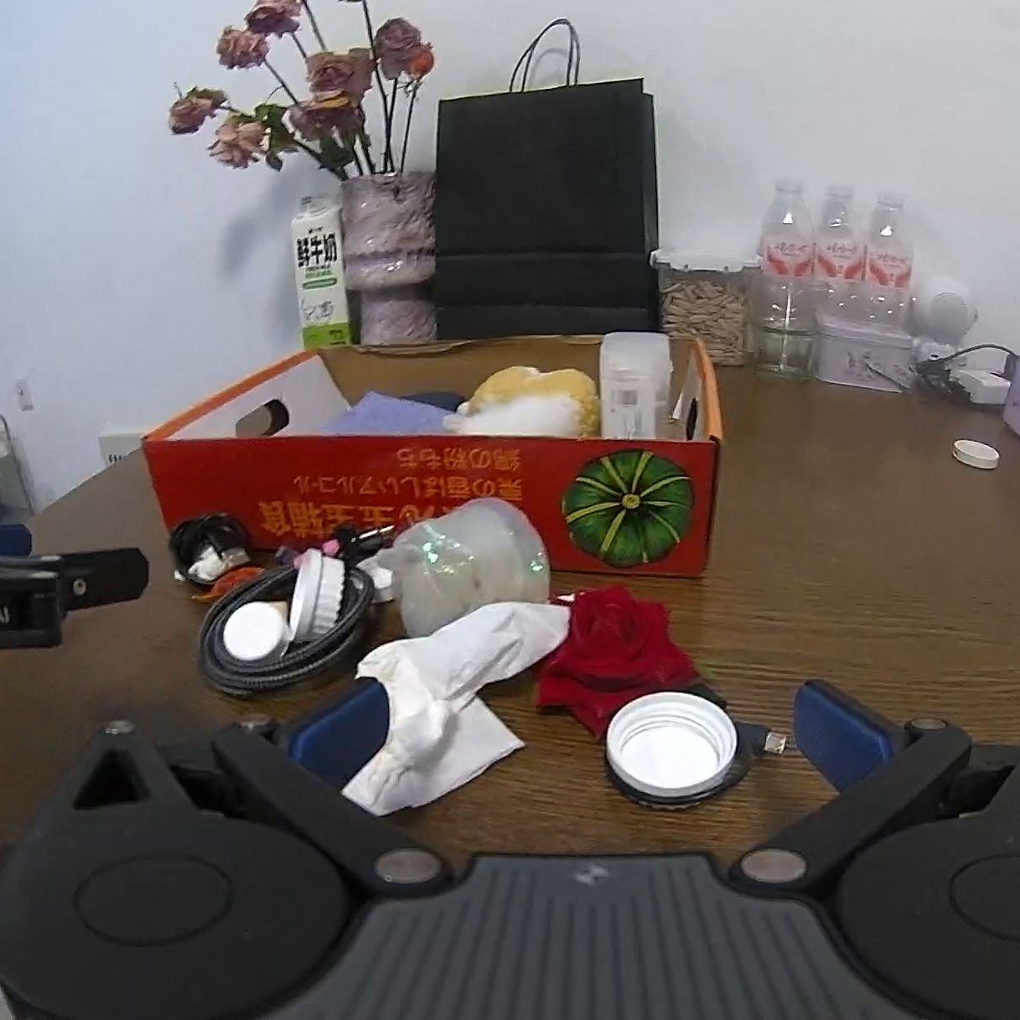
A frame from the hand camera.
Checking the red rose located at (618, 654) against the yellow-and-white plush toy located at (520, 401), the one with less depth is the red rose.
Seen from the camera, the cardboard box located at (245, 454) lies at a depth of twenty-nine centimetres.
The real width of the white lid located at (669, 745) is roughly four centimetres.
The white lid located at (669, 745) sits twenty centimetres from the camera.
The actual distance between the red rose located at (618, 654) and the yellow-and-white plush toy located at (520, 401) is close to twenty-two centimetres.
